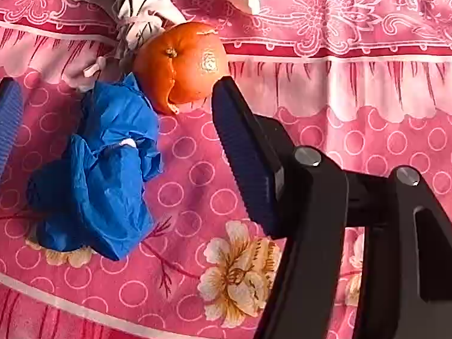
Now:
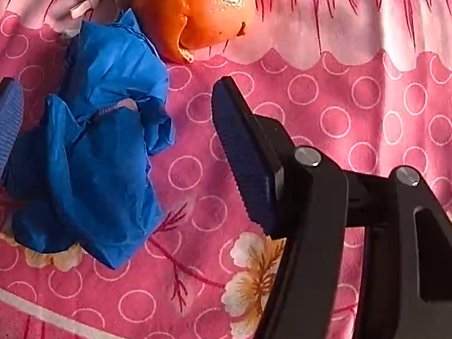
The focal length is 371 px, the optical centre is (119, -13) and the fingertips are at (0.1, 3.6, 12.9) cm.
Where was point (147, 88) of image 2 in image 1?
[144, 132]
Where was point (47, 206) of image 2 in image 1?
[67, 216]
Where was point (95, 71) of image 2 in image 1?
[106, 118]
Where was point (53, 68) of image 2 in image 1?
[68, 116]
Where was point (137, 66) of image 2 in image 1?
[136, 115]
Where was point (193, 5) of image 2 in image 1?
[179, 71]
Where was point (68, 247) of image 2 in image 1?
[80, 248]
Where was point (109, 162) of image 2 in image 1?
[116, 182]
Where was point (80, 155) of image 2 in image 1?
[95, 177]
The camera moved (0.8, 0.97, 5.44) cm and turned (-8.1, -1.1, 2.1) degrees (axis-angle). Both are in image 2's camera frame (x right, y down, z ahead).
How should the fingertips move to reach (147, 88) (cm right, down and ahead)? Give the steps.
In image 1: (144, 132)
Lens distortion: too large to triangulate
Depth ≈ 14.1 cm
Right of the camera ≈ 1.1 cm
Down from the camera ≈ 4.0 cm
From the fingertips = (right, down, depth) − fingertips = (1.1, 4.0, 14.1) − (0.1, 3.6, 12.9) = (1.0, 0.4, 1.2) cm
Between the fingers? maybe
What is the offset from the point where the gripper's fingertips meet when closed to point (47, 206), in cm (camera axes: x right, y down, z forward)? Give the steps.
In image 1: (67, 216)
Lens distortion: too large to triangulate
Depth ≈ 12.0 cm
Right of the camera ≈ -2.7 cm
Down from the camera ≈ 8.2 cm
From the fingertips = (right, down, depth) − fingertips = (-2.7, 8.2, 12.0) − (0.1, 3.6, 12.9) = (-2.8, 4.6, -0.9) cm
Between the fingers? no
